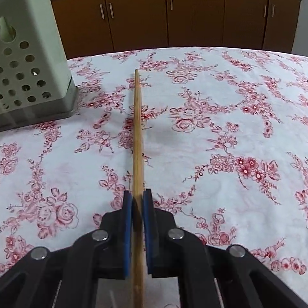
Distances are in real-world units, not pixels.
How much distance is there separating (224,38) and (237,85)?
1326mm

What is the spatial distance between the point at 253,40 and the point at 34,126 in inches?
64.31

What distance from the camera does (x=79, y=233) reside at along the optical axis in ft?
0.386

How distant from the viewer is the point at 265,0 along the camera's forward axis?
3.120 feet

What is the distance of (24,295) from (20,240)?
0.093 meters

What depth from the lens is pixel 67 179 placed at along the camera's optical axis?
144 millimetres

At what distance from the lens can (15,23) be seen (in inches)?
4.01

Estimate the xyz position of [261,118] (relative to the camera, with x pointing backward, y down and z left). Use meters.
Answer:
(-0.182, -0.036, -0.112)

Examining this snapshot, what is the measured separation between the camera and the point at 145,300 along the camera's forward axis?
92mm

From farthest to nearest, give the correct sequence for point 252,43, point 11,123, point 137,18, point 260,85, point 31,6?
point 252,43 → point 137,18 → point 260,85 → point 11,123 → point 31,6

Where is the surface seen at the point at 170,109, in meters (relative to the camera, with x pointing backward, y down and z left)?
(-0.192, -0.044, -0.016)

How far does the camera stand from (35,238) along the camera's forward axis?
113 millimetres

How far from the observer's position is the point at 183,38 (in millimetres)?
1210

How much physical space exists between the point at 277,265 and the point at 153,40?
4.558 feet

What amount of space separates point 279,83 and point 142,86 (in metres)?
0.194

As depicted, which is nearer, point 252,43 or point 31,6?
point 31,6

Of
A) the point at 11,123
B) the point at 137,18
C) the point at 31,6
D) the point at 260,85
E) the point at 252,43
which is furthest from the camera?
the point at 252,43

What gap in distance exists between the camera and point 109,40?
3.760ft

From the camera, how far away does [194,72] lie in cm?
23.9

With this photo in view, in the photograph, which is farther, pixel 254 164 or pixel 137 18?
pixel 137 18

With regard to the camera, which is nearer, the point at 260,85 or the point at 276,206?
the point at 276,206

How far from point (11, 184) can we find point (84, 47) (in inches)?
51.30

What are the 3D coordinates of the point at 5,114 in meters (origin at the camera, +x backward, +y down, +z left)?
(-0.172, -0.043, 0.164)
